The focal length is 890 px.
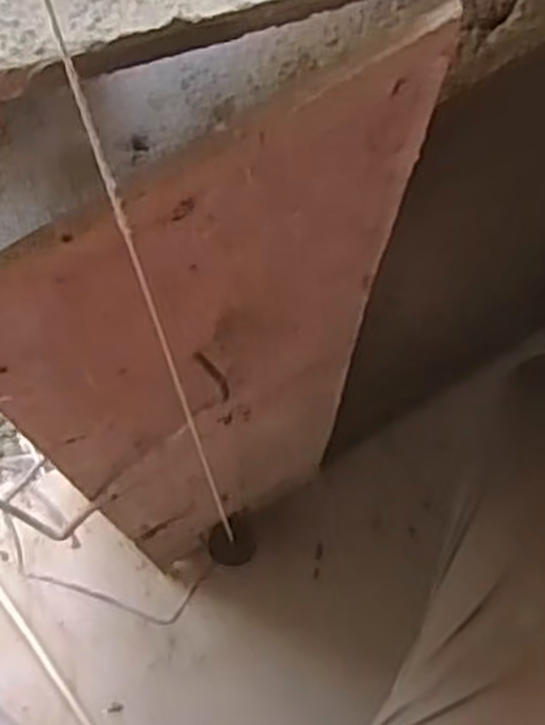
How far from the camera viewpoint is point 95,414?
1.197 ft

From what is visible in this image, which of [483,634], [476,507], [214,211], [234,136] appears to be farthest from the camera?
[476,507]

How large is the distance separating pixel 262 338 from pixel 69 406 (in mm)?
101

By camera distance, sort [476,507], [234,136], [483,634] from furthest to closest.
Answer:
[476,507] > [483,634] > [234,136]

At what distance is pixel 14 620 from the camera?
0.800 m

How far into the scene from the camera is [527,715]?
51.6 cm

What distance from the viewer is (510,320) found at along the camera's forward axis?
885 millimetres

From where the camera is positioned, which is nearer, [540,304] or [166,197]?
[166,197]

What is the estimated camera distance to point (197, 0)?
214 millimetres

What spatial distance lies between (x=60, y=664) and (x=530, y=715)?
1.462 feet

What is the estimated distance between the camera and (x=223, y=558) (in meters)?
0.750

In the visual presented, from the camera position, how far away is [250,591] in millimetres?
815

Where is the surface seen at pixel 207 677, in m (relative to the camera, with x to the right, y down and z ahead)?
(-0.059, 0.289, 0.791)

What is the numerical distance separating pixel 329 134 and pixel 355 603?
0.629 m

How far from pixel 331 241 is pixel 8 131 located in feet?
0.413

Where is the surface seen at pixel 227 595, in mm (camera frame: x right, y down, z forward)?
(-42, 217, 811)

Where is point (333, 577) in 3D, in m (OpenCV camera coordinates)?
(0.057, 0.203, 0.828)

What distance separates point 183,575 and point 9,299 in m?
0.622

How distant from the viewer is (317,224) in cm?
32.2

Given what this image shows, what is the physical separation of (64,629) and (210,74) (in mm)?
615

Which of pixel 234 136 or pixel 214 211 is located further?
pixel 214 211

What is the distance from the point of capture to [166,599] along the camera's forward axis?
2.632 feet

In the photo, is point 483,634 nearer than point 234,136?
No
